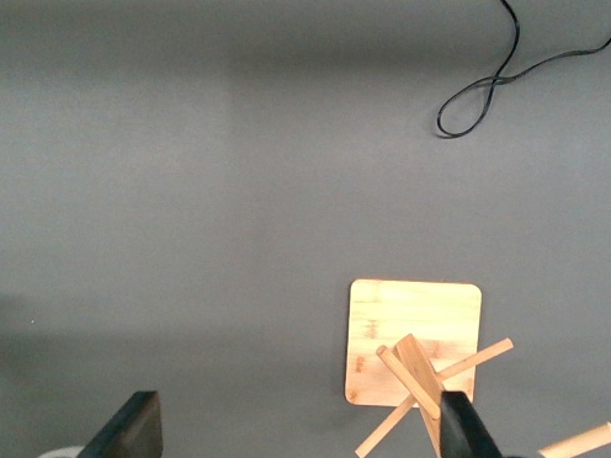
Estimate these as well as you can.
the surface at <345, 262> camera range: 0.596 m
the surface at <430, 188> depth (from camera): 0.584 m
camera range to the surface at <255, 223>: 0.600 m
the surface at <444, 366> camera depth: 0.586 m
